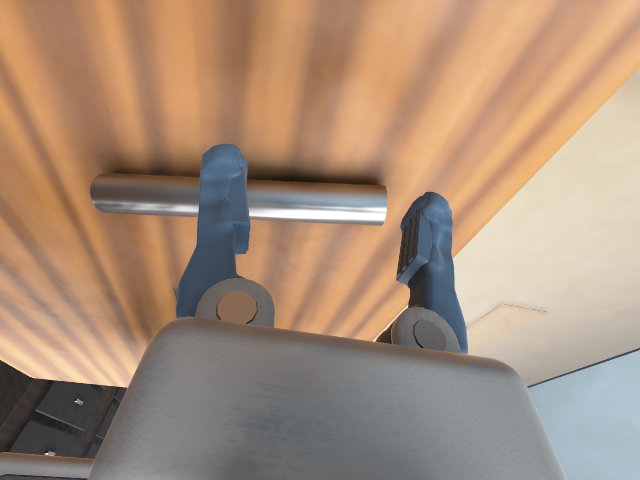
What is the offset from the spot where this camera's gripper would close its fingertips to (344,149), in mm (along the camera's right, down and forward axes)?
(10, -32, 44)

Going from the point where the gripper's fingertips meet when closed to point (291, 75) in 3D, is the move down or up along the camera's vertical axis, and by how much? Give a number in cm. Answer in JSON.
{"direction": "up", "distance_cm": 5.9}

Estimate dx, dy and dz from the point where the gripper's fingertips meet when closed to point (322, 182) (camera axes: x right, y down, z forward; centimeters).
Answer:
(-0.3, -1.6, 6.2)

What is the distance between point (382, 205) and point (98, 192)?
0.17m

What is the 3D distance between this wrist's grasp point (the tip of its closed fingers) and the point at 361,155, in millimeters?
58

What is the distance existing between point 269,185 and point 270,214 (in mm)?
18

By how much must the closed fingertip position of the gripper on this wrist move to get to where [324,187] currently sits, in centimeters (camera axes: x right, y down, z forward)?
(-0.2, -1.0, 4.8)

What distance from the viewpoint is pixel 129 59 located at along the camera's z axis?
0.13 m

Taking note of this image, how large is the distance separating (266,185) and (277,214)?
0.062 ft

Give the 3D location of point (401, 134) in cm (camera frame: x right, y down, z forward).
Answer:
(4.6, -6.0, 15.6)

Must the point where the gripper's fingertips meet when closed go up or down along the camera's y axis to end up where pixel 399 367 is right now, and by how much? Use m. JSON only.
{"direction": "down", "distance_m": 0.045}

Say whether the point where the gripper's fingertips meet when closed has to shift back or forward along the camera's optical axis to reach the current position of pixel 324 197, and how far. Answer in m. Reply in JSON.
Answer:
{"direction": "forward", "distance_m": 0.045}

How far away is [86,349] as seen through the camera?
1.404ft

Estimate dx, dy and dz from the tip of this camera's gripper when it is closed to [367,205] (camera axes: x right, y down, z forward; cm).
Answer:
(2.4, 0.1, 4.5)

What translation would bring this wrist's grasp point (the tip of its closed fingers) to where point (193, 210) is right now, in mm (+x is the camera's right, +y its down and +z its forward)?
(-83, 4, 49)

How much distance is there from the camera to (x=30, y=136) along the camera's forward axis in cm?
16.6

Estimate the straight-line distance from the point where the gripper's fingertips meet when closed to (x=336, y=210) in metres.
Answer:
0.05

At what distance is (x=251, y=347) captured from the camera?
0.04 meters

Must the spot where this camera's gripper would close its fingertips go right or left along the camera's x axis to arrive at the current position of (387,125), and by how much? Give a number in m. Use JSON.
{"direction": "right", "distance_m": 0.033}

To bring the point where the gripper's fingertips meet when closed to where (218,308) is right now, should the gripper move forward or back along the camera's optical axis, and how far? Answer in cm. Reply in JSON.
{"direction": "back", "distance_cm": 5.8}
